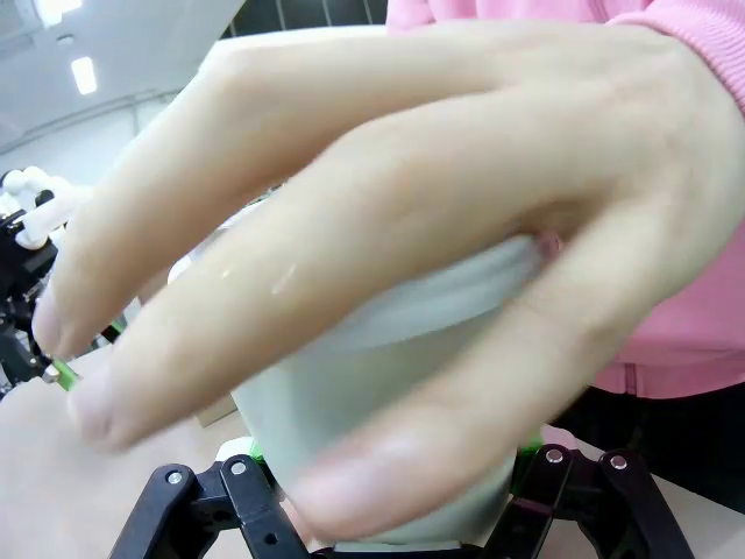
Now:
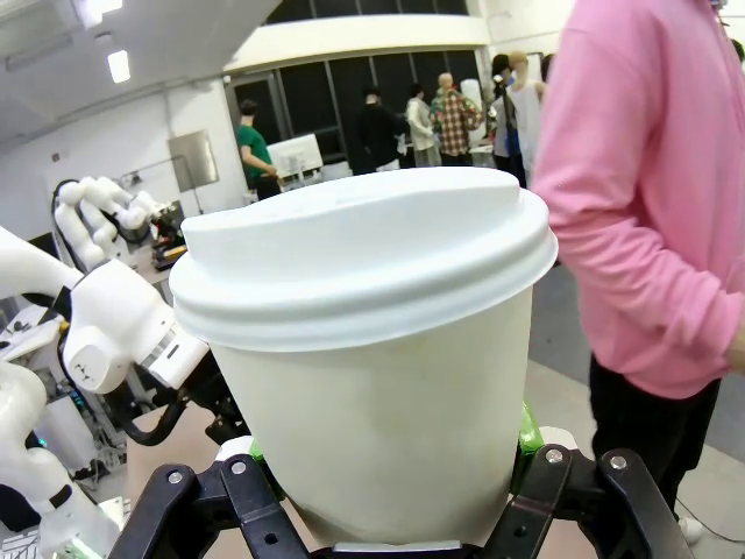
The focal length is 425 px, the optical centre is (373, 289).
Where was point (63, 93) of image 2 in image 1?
[29, 103]
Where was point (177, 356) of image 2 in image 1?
out of view
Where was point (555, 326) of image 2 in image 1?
hidden
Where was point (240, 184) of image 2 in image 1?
hidden
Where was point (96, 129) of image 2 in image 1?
[64, 144]
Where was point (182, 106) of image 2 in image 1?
[148, 122]
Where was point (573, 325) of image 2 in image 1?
hidden
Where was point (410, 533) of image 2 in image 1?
moved
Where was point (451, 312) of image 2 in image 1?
moved
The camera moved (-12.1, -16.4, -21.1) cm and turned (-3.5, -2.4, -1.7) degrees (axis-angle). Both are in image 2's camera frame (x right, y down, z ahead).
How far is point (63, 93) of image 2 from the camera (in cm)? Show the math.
Same point in image 1: (29, 103)
Lens distortion: too large to triangulate
Depth ≈ 333.4 cm
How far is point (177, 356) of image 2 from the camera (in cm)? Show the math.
Same point in image 1: out of view, so can't triangulate
Depth ≈ 45.0 cm
